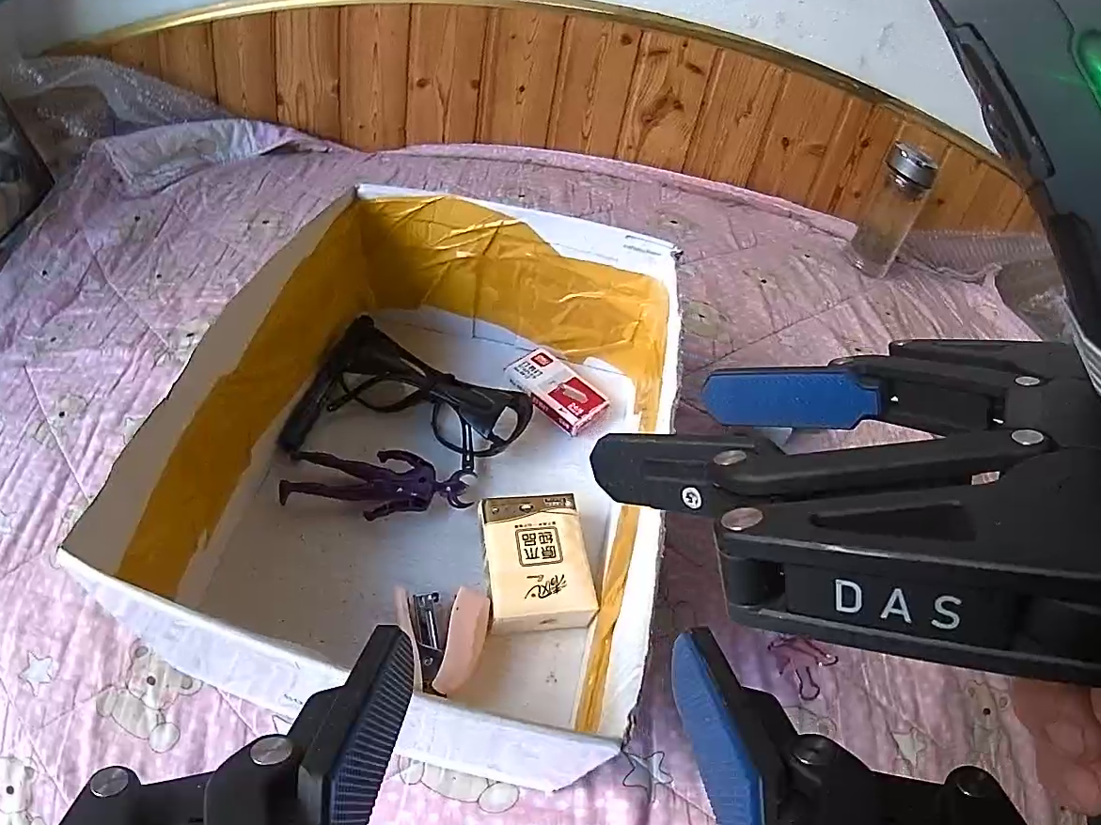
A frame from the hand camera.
The physical width of the box at <539, 574> comes out to 5.4 cm.
The distance from the camera to the box at <539, 574> is 30.1 cm.
